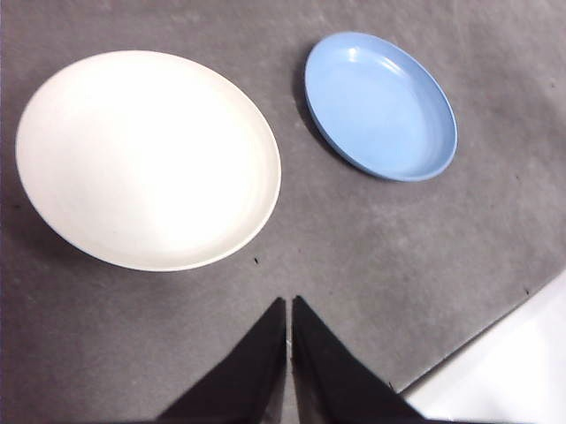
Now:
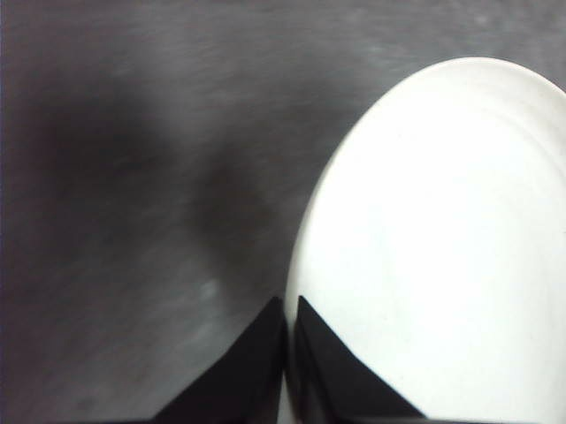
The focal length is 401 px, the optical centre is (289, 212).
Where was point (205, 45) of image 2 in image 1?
out of view
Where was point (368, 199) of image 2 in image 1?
out of view
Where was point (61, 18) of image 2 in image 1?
out of view
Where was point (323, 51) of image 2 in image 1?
out of view
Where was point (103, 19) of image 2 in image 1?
out of view
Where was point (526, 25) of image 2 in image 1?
out of view
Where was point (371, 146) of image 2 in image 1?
out of view
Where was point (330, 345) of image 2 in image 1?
on the gripper
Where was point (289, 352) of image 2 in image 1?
on the gripper
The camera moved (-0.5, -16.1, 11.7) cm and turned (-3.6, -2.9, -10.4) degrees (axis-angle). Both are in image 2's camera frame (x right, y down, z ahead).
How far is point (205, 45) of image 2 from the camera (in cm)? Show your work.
Same point in image 1: out of view, so can't triangulate
Depth by eye ≈ 29.8 cm
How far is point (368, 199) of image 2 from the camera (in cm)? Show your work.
Same point in image 1: out of view, so can't triangulate
Depth by eye ≈ 14.1 cm
